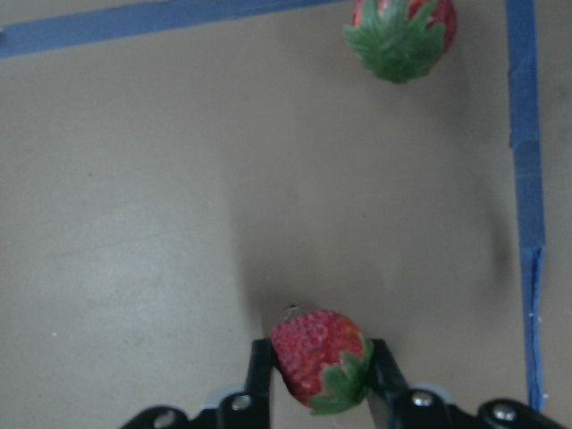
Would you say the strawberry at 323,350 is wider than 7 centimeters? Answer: no
